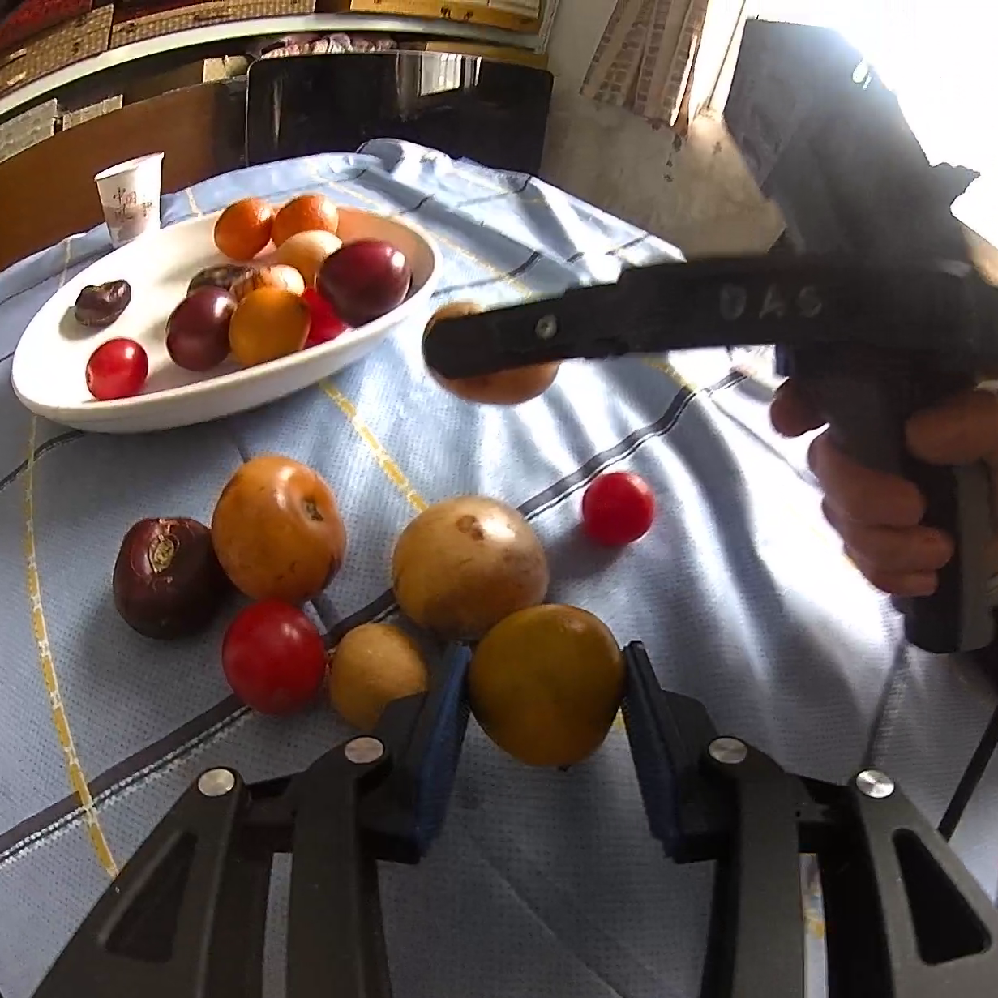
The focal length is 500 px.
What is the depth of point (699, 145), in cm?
108.3
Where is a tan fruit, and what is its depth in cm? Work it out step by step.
Location: (471, 567)
Opposite edges: (399, 604), (531, 528)
Size in the image = √((531 - 399)² + (604 - 528)²) = 152 px
True size ≈ 4.3 cm
Distance = focal length × true size / size in the image = 500 × 4.3 / 152 = 14.1 cm
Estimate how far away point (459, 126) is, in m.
1.064
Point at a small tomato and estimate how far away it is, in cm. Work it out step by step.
Location: (618, 507)
Opposite edges: (617, 471), (617, 547)
Size in the image = 547 - 471 = 76 px
True size ≈ 2.8 cm
Distance = focal length × true size / size in the image = 500 × 2.8 / 76 = 18.4 cm
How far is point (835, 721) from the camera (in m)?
0.148
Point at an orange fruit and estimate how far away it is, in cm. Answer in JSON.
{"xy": [278, 528], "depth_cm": 12.1}
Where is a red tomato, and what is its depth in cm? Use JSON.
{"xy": [274, 657], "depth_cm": 10.9}
